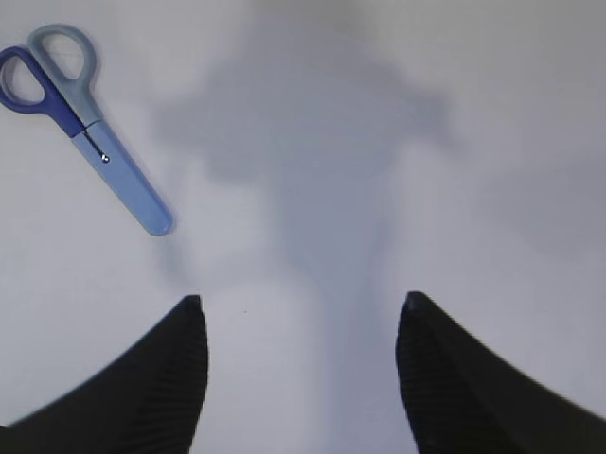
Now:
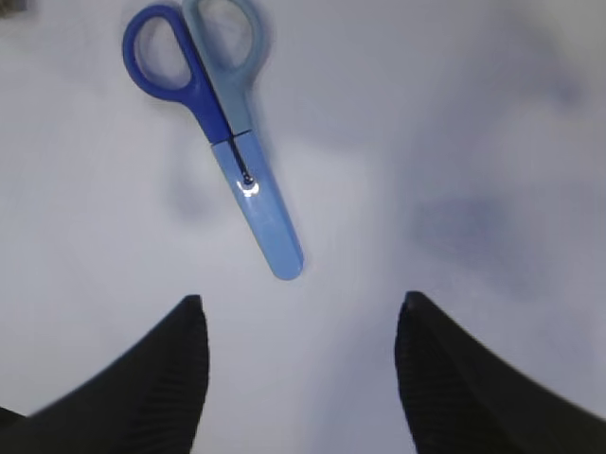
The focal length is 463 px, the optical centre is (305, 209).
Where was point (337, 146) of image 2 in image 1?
[169, 119]
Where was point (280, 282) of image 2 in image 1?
[156, 240]
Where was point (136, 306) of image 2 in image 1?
[43, 290]
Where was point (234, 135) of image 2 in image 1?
[86, 127]
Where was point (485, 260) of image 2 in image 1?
[311, 182]
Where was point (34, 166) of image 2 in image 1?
out of view
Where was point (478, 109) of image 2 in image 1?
[264, 69]
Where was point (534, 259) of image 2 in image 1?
[348, 172]
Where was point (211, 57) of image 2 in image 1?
[57, 75]
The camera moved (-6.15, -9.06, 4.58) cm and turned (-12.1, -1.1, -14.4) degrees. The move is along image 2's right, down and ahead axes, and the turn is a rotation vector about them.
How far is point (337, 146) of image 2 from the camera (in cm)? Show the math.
In image 1: (169, 119)
Lens distortion: small
With the camera's turn undone = (169, 119) rotated by (12.1, 1.1, 14.4) degrees = (210, -20)
Disparity in y = -20 - 146 = -166 px
Pixels from centre = -20 - 209 = -229 px
Depth = (focal length * move down - pixels from centre * move ahead) / disparity = (463 * (-9.06) - (-229) * 4.58) / (-166) = (-4194.78 - (-1048.82)) / (-166) = -3145.96 / (-166) = 19.0 cm
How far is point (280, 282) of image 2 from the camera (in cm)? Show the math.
In image 1: (156, 240)
Lens distortion: small
With the camera's turn undone = (156, 240) rotated by (12.1, 1.1, 14.4) degrees = (173, 105)
Disparity in y = 105 - 282 = -177 px
Pixels from centre = 105 - 209 = -104 px
Depth = (focal length * move down - pixels from centre * move ahead) / disparity = (463 * (-9.06) - (-104) * 4.58) / (-177) = (-4194.78 - (-476.32)) / (-177) = -3718.46 / (-177) = 21.0 cm
